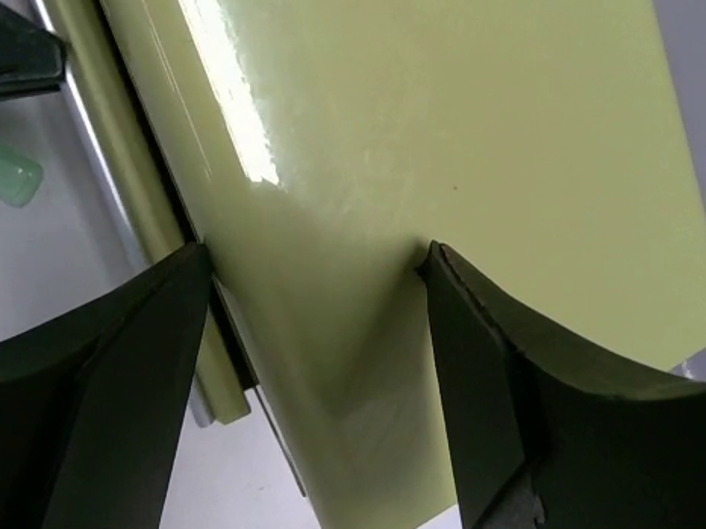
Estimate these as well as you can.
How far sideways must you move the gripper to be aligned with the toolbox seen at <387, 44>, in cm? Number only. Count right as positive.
1.7
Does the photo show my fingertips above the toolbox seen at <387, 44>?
no
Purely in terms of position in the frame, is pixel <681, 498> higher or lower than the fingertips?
lower
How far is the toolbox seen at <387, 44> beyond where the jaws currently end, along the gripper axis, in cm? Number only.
3.8
